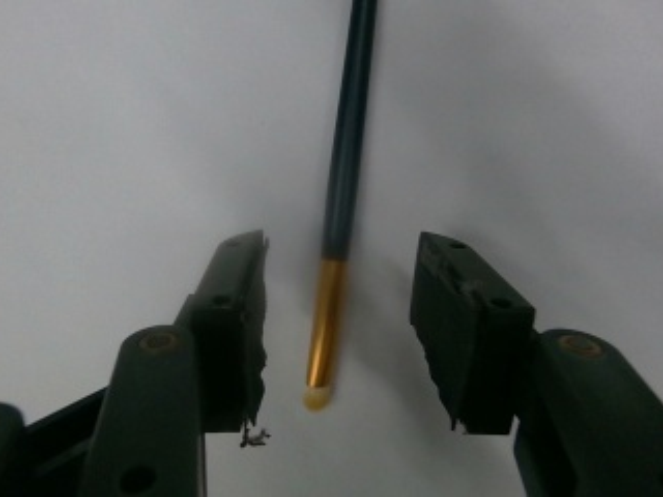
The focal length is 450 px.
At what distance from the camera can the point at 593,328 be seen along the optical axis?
0.129 metres

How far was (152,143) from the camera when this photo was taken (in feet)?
0.402

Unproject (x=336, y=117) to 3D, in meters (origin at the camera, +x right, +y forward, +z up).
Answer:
(0.001, 0.122, 0.035)

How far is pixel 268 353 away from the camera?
12.9 centimetres

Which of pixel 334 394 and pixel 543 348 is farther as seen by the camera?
pixel 334 394

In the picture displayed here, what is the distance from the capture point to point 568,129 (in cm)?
12.3

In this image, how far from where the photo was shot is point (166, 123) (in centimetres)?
12.2

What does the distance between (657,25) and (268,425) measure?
0.489 ft

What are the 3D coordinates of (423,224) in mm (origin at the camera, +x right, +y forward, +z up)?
(25, 126, 7)

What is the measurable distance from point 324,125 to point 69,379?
0.106 metres

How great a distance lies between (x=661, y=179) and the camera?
12.5 centimetres

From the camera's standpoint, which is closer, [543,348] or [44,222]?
[543,348]

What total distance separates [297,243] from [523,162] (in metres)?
0.064

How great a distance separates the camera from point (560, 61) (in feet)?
0.399

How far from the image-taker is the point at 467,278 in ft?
0.263

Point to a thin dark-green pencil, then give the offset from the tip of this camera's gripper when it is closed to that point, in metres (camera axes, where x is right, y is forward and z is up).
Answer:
(344, 187), offset (0.004, 0.009, 0.023)
